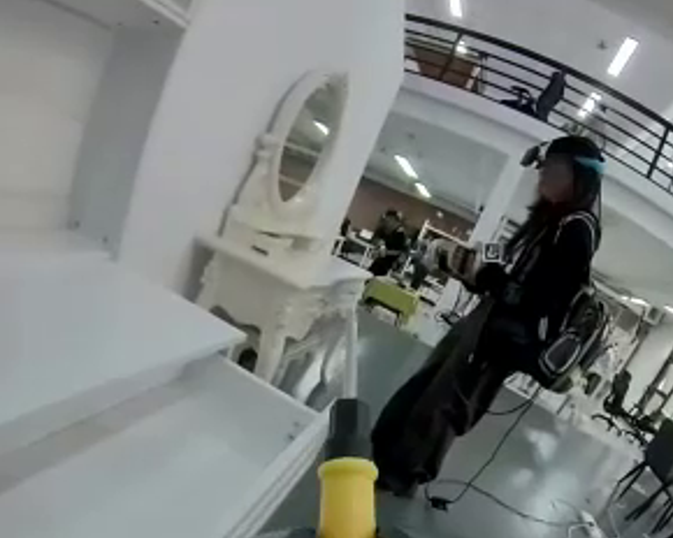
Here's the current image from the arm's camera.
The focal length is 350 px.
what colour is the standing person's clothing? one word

Black

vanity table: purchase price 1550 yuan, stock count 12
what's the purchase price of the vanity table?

The vanity table's purchase price is 1550 yuan.

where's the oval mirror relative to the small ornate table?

The oval mirror is on top of the small ornate table.

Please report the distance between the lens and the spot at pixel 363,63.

1.79 metres

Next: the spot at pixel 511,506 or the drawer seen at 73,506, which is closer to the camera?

The drawer seen at 73,506

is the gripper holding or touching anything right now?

It isn't clear from this view that the gripper is holding or touching anything.

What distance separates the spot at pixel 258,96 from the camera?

1.25 metres

